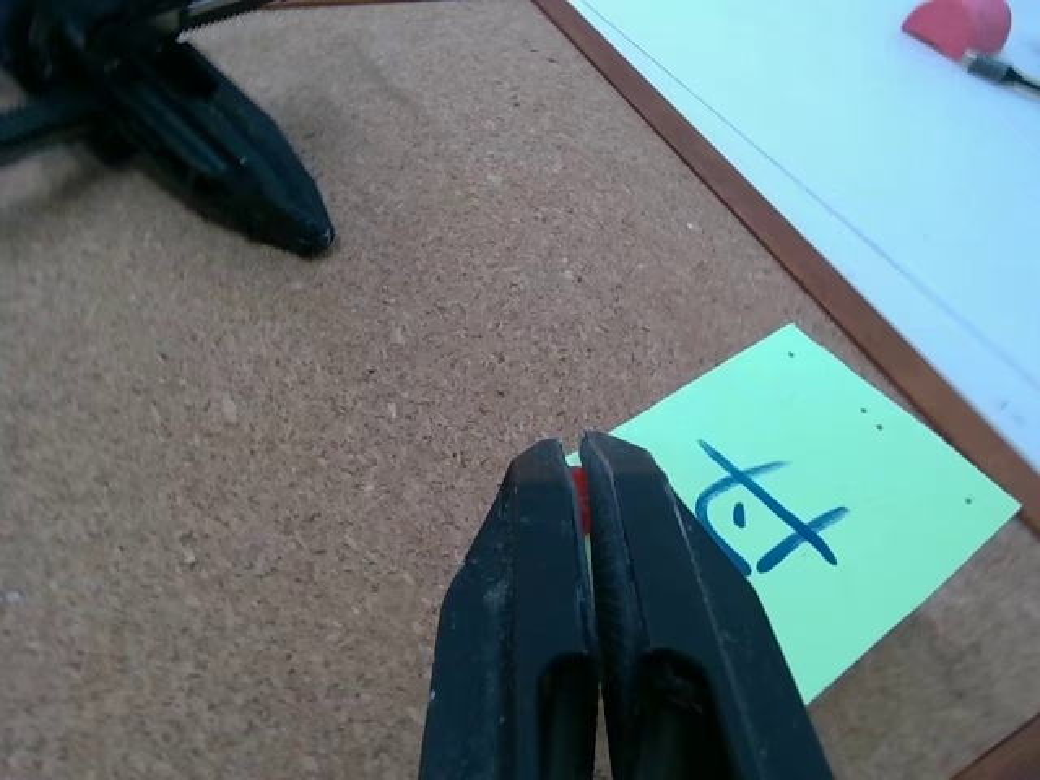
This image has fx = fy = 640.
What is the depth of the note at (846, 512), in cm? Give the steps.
Actual size ≈ 8.1 cm
Opposite edges: (734, 356), (914, 607)
Size in the image = √((914 − 734)² + (607 − 356)²) = 309 px
Depth = focal length × actual size / size in the image = 640 × 8.1 / 309 = 16.8 cm
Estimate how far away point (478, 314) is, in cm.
19.3
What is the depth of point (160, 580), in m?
0.135
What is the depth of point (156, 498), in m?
0.145
